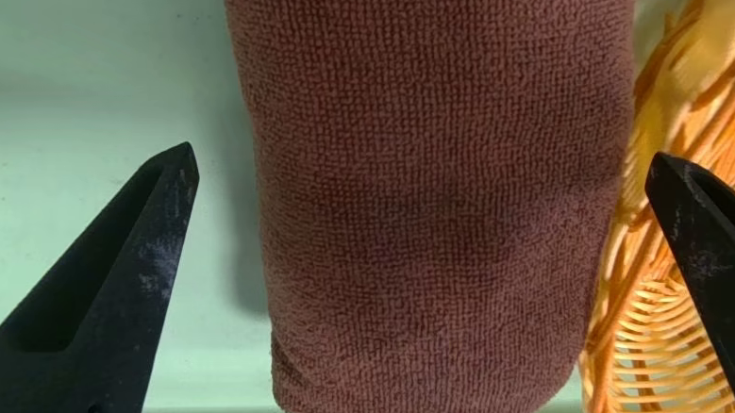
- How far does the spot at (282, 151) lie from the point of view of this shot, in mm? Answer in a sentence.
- The spot at (282, 151) is at a depth of 114 mm.
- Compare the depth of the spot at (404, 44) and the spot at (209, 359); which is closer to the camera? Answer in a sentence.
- Between the spot at (209, 359) and the spot at (404, 44), the nearer to the camera turns out to be the spot at (404, 44).
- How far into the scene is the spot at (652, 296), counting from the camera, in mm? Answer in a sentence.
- From where the picture was taken, the spot at (652, 296) is about 192 mm away.
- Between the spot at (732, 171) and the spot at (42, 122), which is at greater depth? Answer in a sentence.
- Ranking the spot at (732, 171) and the spot at (42, 122) by depth, the farther comes out as the spot at (732, 171).
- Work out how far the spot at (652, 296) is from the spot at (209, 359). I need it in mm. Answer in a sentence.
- The actual distance between the spot at (652, 296) and the spot at (209, 359) is close to 139 mm.
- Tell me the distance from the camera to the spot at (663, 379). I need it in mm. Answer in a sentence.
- The range from the camera to the spot at (663, 379) is 194 mm.
